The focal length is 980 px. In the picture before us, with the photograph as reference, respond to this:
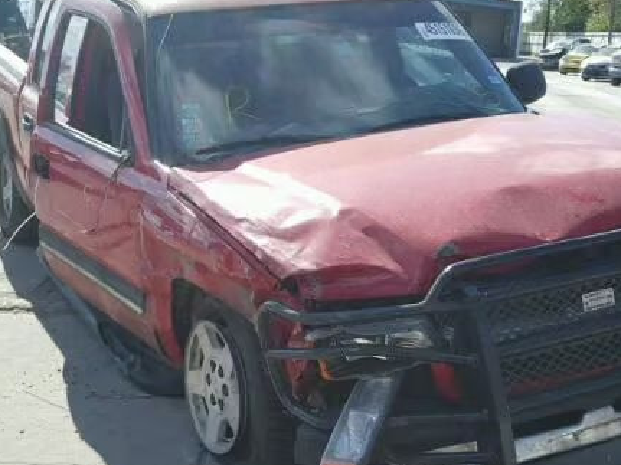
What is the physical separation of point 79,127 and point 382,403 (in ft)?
9.06

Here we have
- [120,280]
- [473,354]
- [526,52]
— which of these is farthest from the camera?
[526,52]

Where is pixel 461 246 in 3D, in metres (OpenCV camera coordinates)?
(0.47, 0.04, 3.03)

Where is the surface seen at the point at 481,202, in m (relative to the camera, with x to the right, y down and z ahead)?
(0.57, -0.10, 3.21)

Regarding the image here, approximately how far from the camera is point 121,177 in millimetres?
4282

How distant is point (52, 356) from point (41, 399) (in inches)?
24.4

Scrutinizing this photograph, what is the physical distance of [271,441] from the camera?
353cm

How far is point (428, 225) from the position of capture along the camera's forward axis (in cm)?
311

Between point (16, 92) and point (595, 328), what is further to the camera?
point (16, 92)

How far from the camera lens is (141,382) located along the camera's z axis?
4669 mm

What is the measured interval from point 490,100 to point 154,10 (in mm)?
1622

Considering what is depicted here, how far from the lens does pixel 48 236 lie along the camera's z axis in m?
5.44

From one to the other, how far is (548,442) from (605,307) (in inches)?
19.3

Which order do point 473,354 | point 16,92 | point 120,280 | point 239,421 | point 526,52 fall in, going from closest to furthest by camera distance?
point 473,354, point 239,421, point 120,280, point 16,92, point 526,52

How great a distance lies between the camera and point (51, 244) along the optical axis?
5.41 m

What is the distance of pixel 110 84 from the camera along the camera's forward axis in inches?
186

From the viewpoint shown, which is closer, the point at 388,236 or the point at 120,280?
the point at 388,236

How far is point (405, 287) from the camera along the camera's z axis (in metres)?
2.99

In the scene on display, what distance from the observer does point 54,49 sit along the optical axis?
5.49 m

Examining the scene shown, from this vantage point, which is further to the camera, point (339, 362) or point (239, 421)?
point (239, 421)

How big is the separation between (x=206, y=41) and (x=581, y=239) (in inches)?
79.7

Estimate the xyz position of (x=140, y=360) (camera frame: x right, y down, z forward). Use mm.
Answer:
(-828, 626, 4821)

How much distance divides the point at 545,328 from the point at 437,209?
0.52 metres
